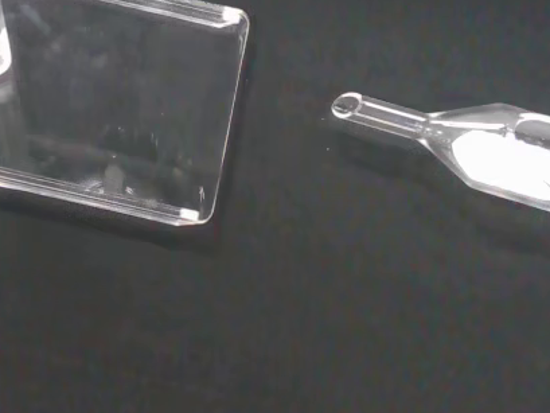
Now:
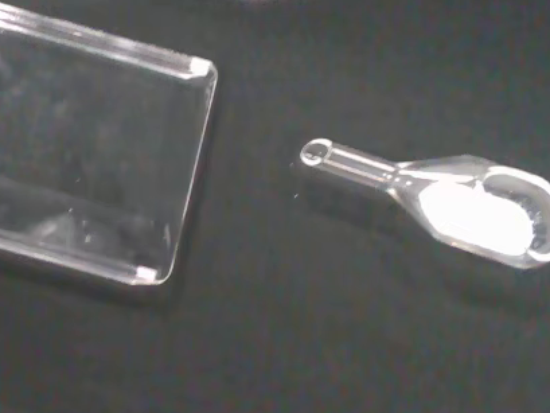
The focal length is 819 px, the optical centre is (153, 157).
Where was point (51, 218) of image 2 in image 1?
[94, 173]
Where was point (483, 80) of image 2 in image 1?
[515, 27]
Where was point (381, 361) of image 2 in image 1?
[417, 302]
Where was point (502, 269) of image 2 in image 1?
[536, 214]
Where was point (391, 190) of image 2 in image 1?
[423, 140]
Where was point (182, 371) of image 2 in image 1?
[222, 314]
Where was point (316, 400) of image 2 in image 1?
[353, 339]
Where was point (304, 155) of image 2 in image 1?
[335, 108]
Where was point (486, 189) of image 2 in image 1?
[517, 136]
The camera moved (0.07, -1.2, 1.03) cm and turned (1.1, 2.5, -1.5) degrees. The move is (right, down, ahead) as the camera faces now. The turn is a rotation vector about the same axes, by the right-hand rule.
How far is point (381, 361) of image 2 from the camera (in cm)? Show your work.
Same point in image 1: (417, 302)
Lens distortion: small
Without the rotation = (417, 302) rotated by (-1.1, -2.5, 1.5) degrees = (375, 323)
Shift in y = 323 − 361 = -38 px
Pixels from centre = 323 − 157 = 166 px
Depth = (focal length × move down − pixels from centre × move ahead) / shift = (819 × (-1.2) − 166 × 1.03) / (-38) = (-982.8 − 170.98) / (-38) = -1153.78 / (-38) = 30.4 cm
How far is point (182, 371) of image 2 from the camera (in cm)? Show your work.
Same point in image 1: (222, 314)
Lens distortion: small
Without the rotation = (222, 314) rotated by (-1.1, -2.5, 1.5) degrees = (182, 331)
Shift in y = 331 − 371 = -40 px
Pixels from centre = 331 − 157 = 174 px
Depth = (focal length × move down − pixels from centre × move ahead) / shift = (819 × (-1.2) − 174 × 1.03) / (-40) = (-982.8 − 179.22) / (-40) = -1162.02 / (-40) = 29.1 cm
